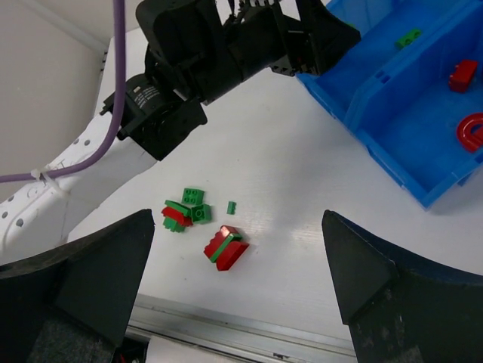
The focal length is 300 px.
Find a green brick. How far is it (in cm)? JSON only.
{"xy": [176, 206], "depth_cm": 58.3}
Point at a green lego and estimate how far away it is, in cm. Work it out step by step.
Pixel: (192, 196)
Opposite edges: (183, 195), (203, 198)
Apparent size = sqrt((203 - 183)^2 + (198 - 195)^2) = 20 px
True size: about 4.2 cm
Distance = focal length * true size / apparent size = 300 * 4.2 / 20 = 63.0 cm
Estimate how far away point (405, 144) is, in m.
0.44
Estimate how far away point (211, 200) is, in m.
0.58
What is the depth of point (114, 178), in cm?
30.3
